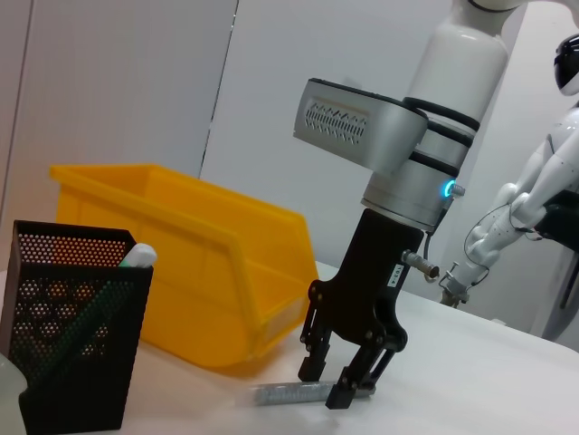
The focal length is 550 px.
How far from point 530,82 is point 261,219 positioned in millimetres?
2180

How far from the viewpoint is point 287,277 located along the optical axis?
52.8cm

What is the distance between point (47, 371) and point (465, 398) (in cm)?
37.3

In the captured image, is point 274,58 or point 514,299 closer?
point 274,58

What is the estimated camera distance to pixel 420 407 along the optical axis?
0.479 m

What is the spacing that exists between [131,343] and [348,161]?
56.2cm

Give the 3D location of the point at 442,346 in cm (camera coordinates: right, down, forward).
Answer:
(18.1, 14.4, 63.0)

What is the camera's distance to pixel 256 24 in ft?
2.724

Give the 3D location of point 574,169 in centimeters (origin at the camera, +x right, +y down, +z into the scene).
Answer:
(92.7, -16.2, 177.3)

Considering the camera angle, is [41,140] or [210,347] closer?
[210,347]

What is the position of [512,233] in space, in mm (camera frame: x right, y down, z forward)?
(764, 45, 1854)

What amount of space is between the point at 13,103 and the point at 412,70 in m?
0.538

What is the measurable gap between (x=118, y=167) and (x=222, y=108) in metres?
0.358

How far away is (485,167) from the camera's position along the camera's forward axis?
8.067 feet

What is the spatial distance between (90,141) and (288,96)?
0.344 meters

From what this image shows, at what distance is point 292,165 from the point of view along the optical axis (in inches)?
33.81

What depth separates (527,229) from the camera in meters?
1.855

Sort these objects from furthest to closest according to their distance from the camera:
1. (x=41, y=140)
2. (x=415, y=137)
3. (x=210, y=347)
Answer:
(x=41, y=140) > (x=210, y=347) > (x=415, y=137)

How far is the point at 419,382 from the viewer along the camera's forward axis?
0.524 metres

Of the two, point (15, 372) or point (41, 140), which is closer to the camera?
point (15, 372)

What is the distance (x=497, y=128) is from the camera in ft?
7.932

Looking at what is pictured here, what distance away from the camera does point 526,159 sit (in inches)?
94.76

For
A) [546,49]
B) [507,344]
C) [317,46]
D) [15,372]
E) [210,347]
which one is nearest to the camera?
[15,372]
